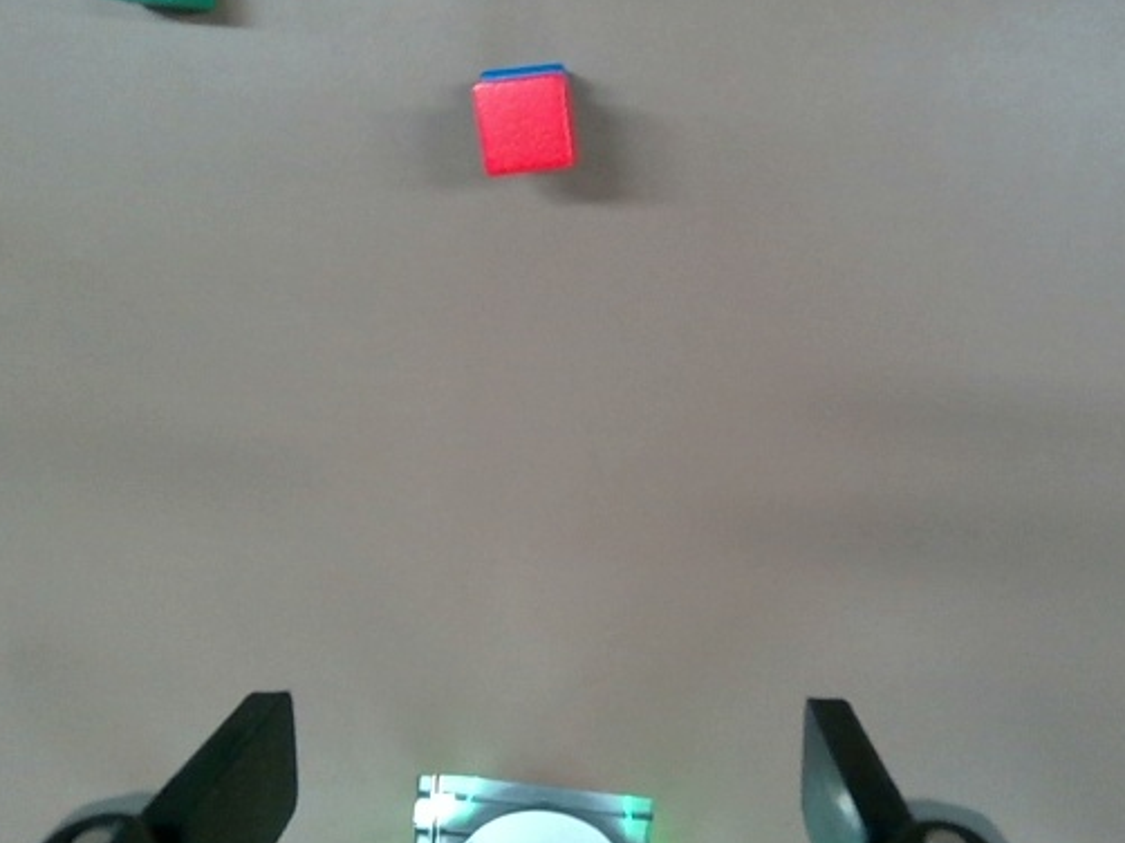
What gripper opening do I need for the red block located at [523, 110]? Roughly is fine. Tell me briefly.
I'd put it at 55 millimeters.

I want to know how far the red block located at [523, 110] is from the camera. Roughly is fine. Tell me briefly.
I'd estimate 496 millimeters.

